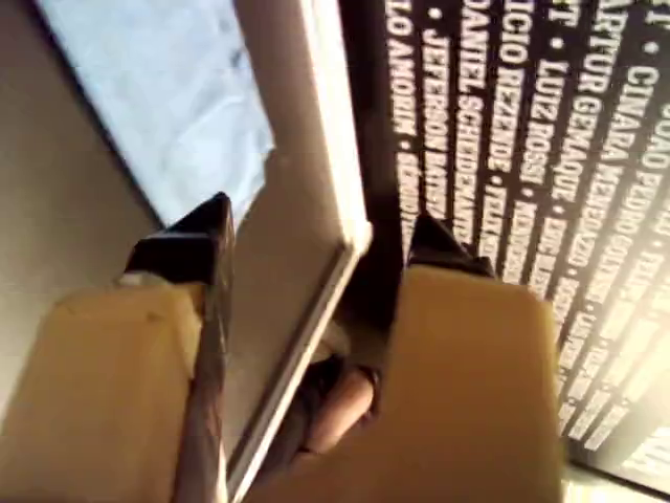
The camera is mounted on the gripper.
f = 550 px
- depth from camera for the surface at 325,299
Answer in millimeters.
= 831
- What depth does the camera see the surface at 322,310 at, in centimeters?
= 82.5
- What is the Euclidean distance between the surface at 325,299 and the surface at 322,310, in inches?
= 0.7
